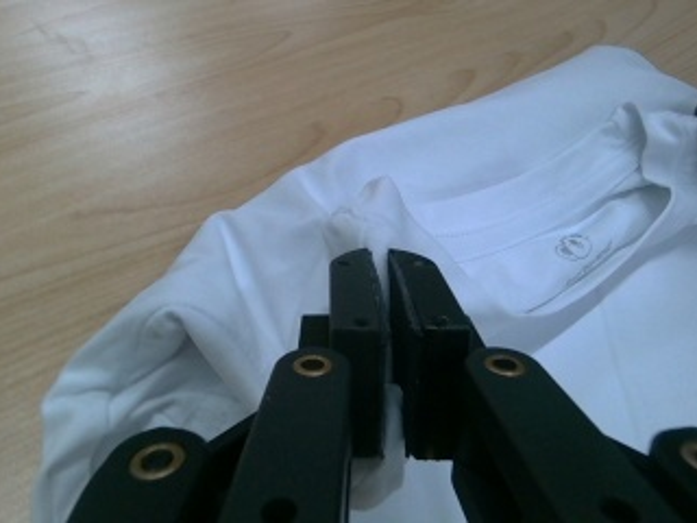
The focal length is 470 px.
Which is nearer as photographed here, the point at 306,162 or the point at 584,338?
the point at 584,338

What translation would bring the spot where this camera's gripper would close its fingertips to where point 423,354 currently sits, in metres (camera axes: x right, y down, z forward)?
(0.005, 0.007, -0.038)

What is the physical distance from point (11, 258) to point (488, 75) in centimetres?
21.6

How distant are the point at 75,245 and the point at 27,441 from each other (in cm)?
6.0

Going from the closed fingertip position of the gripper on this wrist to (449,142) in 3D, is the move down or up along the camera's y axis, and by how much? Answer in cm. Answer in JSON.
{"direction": "up", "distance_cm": 5.3}

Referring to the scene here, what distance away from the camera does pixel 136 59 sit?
0.199 metres

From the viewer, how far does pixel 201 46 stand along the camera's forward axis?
0.692ft

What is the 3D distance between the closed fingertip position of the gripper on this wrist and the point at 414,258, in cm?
1.8

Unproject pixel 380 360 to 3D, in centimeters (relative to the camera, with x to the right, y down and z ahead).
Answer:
(0.5, 1.6, 7.7)

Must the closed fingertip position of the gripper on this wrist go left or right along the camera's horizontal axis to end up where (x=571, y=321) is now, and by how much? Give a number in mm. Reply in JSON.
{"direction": "right", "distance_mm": 68}

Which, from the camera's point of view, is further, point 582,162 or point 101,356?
point 582,162

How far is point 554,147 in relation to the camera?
187mm

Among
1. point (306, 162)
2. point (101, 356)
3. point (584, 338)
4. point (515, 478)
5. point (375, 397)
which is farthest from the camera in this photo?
point (306, 162)

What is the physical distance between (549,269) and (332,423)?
123 mm

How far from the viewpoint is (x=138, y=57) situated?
200 millimetres

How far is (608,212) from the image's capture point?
0.580ft

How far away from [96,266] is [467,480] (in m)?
0.123

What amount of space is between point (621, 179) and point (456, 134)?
2.52 inches

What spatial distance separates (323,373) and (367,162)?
11.4cm

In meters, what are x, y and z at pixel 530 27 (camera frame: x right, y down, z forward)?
(0.103, -0.133, 0.269)

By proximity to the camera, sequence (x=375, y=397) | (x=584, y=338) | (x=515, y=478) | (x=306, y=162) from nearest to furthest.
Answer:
(x=515, y=478), (x=375, y=397), (x=584, y=338), (x=306, y=162)

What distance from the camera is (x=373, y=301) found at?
8.4cm

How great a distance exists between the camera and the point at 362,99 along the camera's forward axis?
0.209 meters

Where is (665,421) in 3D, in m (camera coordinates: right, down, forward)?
(0.093, 0.047, 0.140)

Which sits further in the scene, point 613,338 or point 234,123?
point 234,123

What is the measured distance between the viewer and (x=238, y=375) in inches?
3.99

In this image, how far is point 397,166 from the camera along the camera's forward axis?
0.564 ft
